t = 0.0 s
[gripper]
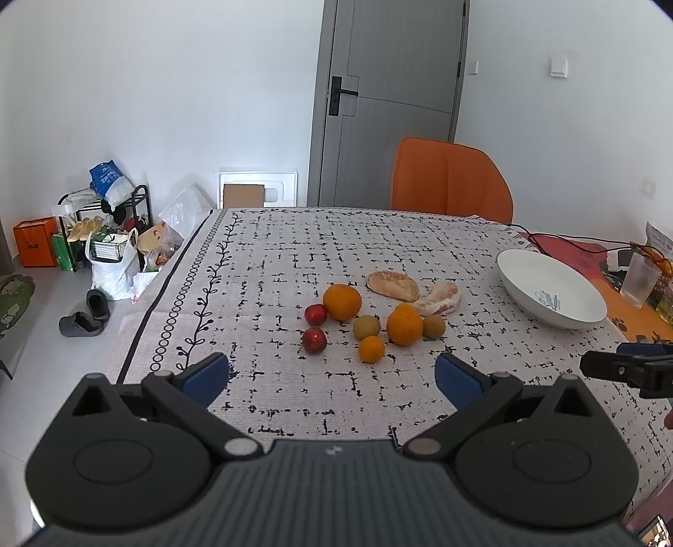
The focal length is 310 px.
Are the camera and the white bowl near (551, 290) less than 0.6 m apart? yes
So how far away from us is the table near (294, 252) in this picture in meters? 0.46 m
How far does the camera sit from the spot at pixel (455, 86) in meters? 1.55 m
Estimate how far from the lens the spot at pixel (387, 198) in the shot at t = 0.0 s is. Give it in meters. 1.89 m
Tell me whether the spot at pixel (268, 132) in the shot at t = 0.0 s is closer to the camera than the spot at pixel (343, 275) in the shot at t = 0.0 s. no
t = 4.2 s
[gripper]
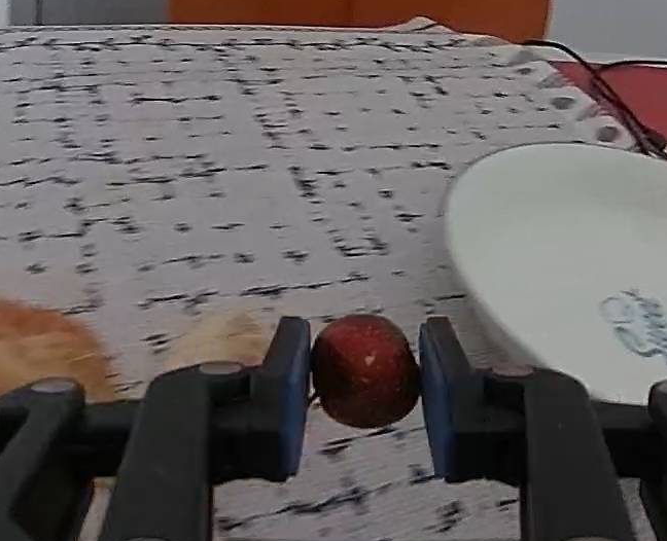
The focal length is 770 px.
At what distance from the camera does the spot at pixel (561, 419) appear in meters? 0.09 m
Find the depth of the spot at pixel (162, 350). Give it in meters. 0.27 m
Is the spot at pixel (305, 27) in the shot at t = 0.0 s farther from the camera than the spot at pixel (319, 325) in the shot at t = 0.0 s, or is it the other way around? the spot at pixel (305, 27) in the shot at t = 0.0 s
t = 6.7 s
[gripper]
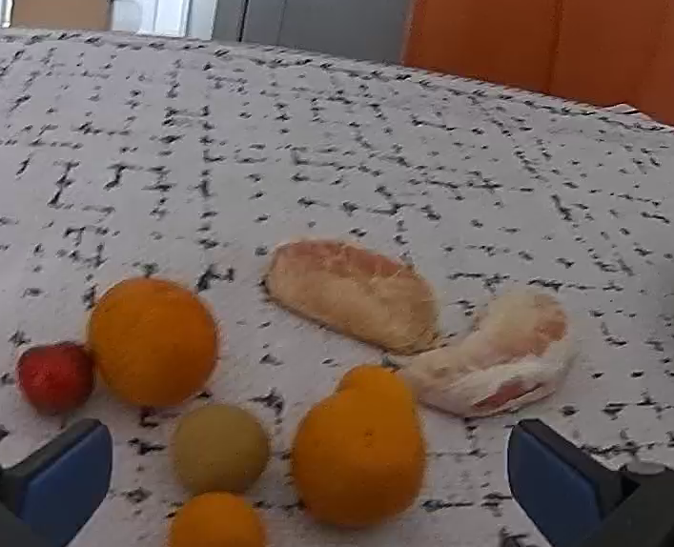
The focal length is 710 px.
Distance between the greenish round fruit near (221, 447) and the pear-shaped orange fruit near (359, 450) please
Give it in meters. 0.04 m
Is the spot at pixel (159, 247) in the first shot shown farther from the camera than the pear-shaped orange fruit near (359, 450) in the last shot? yes
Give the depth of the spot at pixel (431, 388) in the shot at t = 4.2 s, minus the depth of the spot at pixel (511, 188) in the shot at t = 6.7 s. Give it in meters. -0.27 m
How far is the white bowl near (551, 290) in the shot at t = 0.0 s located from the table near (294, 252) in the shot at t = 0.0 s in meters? 0.42 m
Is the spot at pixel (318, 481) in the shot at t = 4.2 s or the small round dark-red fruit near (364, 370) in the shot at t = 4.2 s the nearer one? the small round dark-red fruit near (364, 370) in the shot at t = 4.2 s
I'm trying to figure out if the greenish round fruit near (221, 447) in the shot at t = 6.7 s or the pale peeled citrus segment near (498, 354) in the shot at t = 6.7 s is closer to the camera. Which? the greenish round fruit
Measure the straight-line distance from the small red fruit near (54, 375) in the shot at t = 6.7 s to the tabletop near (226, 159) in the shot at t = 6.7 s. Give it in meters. 0.19 m
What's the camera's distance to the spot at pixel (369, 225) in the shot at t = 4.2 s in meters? 0.36 m
